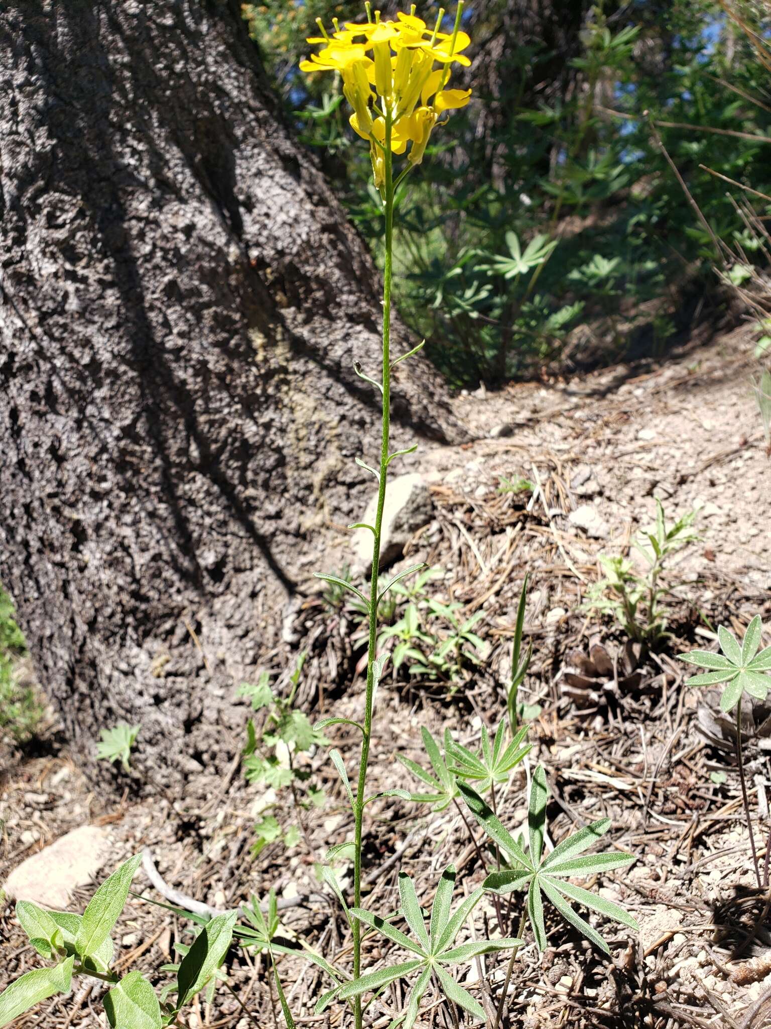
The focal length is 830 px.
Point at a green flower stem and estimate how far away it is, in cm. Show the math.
Location: (744, 791)
Opposite edges: (740, 697), (759, 888)
Apparent size = √((759 - 740)² + (888 - 697)²) = 192 px
Actual size ≈ 10.8 cm
Depth = focal length · actual size / apparent size = 830 · 10.8 / 192 = 46.7 cm
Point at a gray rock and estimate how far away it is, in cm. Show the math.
Location: (394, 521)
Opposite edges: (354, 574), (424, 478)
Apparent size = √((424 - 354)² + (574 - 478)²) = 119 px
Actual size ≈ 11.7 cm
Depth = focal length · actual size / apparent size = 830 · 11.7 / 119 = 81.6 cm
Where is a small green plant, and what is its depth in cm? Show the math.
Location: (280, 754)
Opposite edges: (265, 672), (284, 845)
Apparent size = √((284 - 265)² + (845 - 672)²) = 174 px
Actual size ≈ 13.5 cm
Depth = focal length · actual size / apparent size = 830 · 13.5 / 174 = 64.4 cm
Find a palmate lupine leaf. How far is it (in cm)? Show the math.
Location: (550, 865)
Opposite edges: (466, 783), (630, 927)
Apparent size = √((630 - 466)² + (927 - 783)²) = 218 px
Actual size ≈ 12.0 cm
Depth = focal length · actual size / apparent size = 830 · 12.0 / 218 = 45.7 cm
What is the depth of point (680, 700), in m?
0.616
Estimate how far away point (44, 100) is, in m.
0.720
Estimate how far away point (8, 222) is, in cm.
72.3
